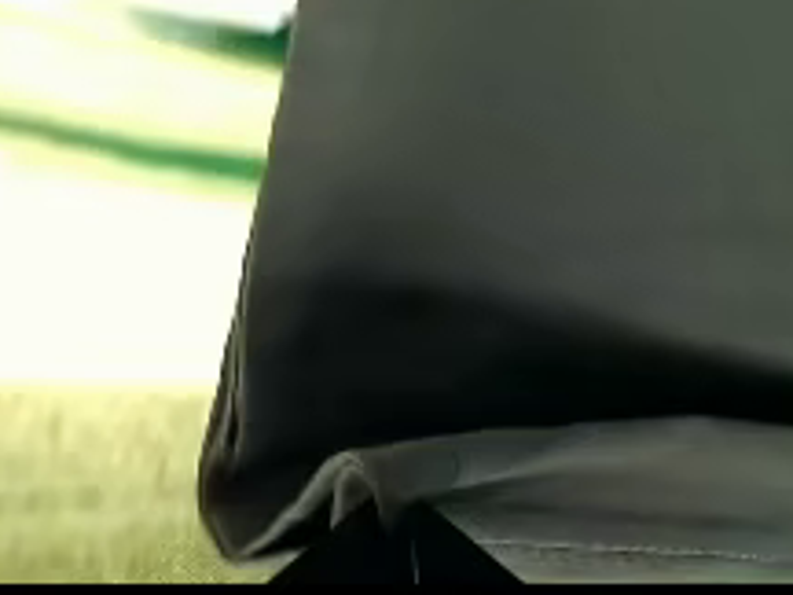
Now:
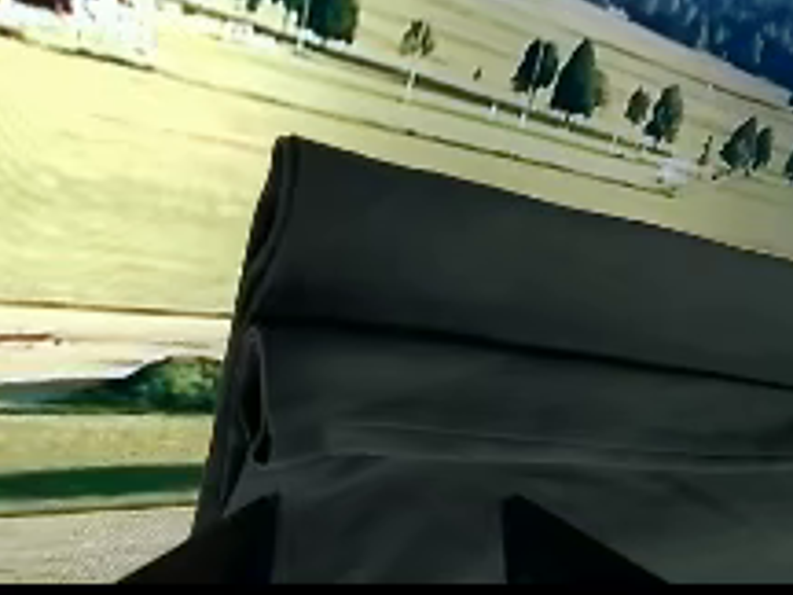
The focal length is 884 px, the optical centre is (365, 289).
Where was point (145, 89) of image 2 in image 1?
out of view
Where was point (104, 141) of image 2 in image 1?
out of view
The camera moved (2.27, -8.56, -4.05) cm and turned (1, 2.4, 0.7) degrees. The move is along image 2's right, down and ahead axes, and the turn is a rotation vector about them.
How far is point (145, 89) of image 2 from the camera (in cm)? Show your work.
Same point in image 1: out of view, so can't triangulate
Estimated depth ≈ 23.7 cm
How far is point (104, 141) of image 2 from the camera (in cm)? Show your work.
Same point in image 1: out of view, so can't triangulate
Estimated depth ≈ 23.7 cm
